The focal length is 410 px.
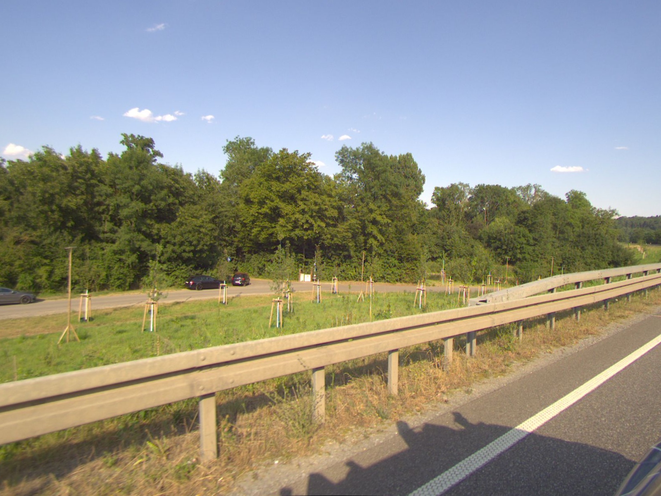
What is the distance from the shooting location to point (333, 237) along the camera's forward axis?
179 feet

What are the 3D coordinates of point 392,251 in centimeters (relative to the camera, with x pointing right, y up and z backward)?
(880, -39, -5825)

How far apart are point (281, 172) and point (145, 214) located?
55.8ft

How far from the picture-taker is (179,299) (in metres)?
38.0

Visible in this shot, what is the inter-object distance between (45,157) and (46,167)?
120 inches

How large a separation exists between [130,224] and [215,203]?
16547 mm

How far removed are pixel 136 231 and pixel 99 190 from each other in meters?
5.39

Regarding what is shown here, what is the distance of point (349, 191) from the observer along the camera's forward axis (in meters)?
68.7

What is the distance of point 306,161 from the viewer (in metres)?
55.1

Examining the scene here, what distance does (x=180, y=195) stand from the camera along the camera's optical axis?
4878 centimetres

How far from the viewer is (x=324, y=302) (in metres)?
35.6

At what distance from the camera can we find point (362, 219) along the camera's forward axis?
57.8 metres

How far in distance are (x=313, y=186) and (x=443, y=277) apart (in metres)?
25.4

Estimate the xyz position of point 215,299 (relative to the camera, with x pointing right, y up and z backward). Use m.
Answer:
(-10.87, -4.63, -39.04)

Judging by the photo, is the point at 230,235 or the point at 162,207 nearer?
the point at 162,207

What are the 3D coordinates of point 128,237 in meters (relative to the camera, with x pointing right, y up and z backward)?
(-19.78, 1.02, -40.33)

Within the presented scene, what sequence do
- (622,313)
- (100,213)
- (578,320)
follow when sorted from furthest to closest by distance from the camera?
(100,213)
(622,313)
(578,320)

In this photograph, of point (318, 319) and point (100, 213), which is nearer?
point (318, 319)

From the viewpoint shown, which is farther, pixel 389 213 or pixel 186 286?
pixel 389 213

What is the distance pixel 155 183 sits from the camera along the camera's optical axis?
42969 mm

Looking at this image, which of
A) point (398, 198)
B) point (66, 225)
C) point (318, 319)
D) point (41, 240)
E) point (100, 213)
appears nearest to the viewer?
point (318, 319)

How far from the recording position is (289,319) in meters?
25.6

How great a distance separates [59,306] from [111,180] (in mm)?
14889
